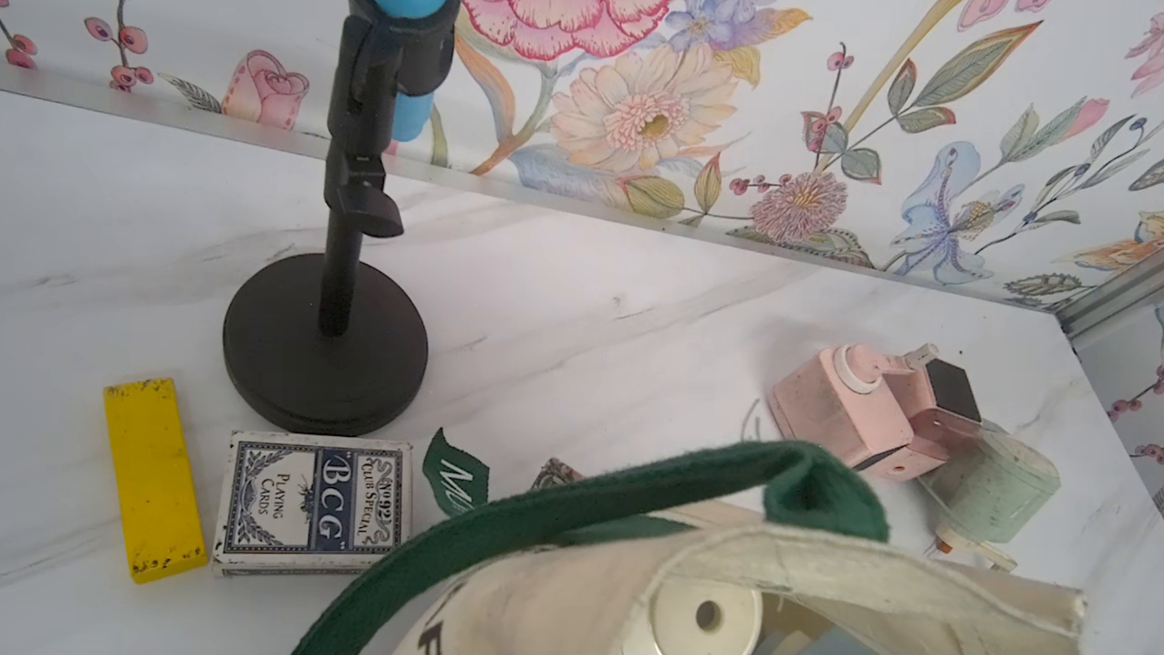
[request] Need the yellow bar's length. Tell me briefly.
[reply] 90 mm, roughly.
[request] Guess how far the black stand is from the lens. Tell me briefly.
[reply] Depth: 342 mm.
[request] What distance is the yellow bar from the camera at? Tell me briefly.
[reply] Close to 290 mm.
